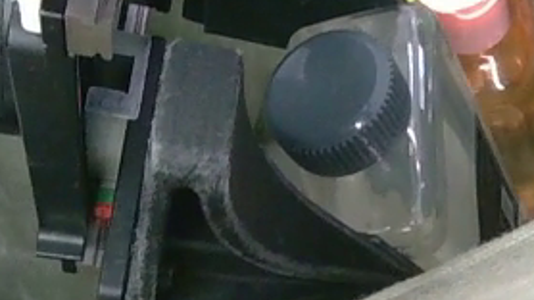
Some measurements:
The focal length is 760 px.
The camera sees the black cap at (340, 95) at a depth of 0.180 m.
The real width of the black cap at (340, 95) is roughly 0.033 m.
